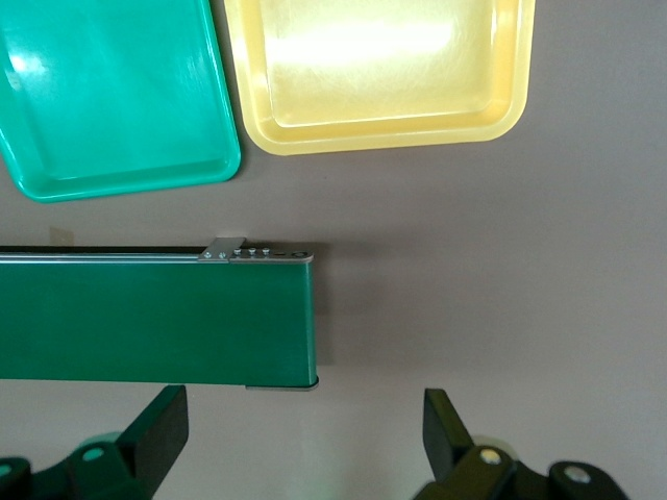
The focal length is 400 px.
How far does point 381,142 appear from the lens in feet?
1.287

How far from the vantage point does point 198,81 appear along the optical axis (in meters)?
0.402

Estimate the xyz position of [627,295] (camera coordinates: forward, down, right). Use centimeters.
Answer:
(46.2, 5.0, 33.8)

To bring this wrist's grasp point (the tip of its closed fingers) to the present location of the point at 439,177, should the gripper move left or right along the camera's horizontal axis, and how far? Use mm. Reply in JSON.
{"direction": "right", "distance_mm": 120}

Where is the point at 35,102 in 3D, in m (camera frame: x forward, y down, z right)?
(0.421, -0.157, -0.316)

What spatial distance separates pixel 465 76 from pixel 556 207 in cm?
17.1

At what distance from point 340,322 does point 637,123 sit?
37.7cm

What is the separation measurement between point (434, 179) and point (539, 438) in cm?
39.3

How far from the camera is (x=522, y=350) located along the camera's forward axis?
1.633 feet

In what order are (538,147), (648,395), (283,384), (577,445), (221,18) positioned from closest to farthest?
(221,18) < (538,147) < (283,384) < (648,395) < (577,445)

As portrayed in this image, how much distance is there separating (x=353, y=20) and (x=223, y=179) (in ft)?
0.655

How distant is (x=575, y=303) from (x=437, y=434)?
422 millimetres

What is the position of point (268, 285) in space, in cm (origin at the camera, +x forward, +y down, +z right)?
(40.8, 3.4, -6.8)

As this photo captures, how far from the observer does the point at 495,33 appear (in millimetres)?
371

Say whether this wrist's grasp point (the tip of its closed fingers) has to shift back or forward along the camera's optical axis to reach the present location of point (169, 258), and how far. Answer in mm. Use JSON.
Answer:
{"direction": "forward", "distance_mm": 249}

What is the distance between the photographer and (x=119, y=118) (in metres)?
0.421

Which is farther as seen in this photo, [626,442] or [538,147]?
[626,442]

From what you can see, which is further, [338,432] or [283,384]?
[338,432]

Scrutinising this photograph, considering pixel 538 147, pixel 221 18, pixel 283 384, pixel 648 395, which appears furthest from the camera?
pixel 648 395

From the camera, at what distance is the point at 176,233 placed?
1.536 ft

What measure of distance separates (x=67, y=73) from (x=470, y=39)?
0.402m

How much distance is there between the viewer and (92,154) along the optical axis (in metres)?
0.437

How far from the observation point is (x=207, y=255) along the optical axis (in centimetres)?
41.0

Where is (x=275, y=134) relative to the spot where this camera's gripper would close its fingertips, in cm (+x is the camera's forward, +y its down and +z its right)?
(23.8, -17.6, -4.9)

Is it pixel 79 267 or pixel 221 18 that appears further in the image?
pixel 79 267

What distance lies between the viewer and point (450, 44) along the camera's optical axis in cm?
37.7

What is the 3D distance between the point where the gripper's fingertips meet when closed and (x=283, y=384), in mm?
306
